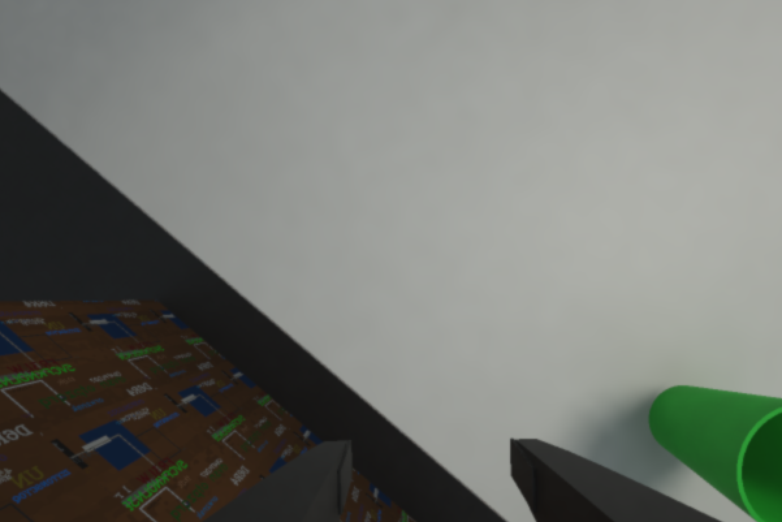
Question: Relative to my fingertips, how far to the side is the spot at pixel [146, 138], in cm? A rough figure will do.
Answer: 24 cm to the left

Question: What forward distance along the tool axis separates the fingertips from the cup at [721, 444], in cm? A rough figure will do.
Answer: ~12 cm

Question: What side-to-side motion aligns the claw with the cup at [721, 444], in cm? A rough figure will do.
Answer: 20 cm to the right

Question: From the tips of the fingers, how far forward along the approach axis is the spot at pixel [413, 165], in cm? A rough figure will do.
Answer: ~21 cm

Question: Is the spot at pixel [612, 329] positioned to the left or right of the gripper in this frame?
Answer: right

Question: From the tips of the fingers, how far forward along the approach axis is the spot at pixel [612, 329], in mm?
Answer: ~207 mm

